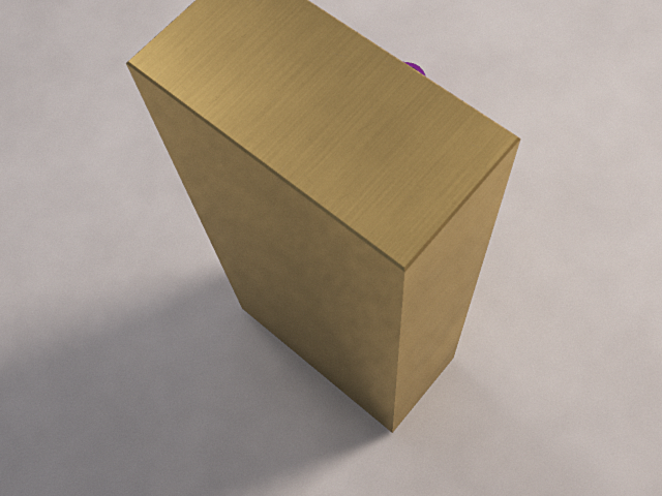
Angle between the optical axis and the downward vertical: 24°
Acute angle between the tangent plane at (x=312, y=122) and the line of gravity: 90°
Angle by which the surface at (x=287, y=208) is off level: 90°
